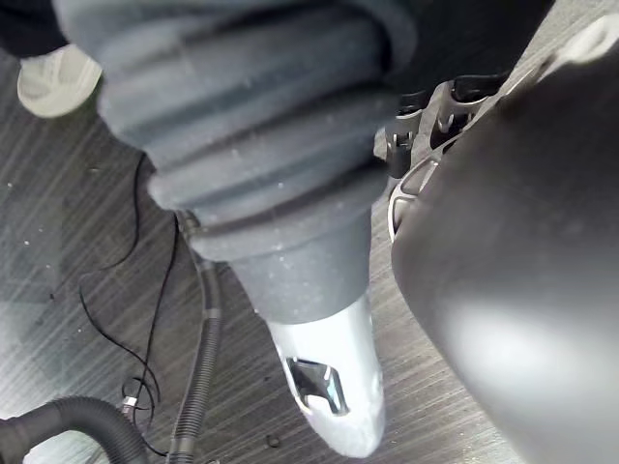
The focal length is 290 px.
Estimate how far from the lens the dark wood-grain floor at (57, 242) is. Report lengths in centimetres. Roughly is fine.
80

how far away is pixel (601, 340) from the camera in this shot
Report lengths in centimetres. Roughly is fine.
9

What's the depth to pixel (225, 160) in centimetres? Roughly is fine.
8

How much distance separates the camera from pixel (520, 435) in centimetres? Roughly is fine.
12

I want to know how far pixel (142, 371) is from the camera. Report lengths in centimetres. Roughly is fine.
81

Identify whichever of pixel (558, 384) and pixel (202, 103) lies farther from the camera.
pixel (558, 384)

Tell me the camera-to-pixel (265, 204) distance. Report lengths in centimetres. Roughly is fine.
8

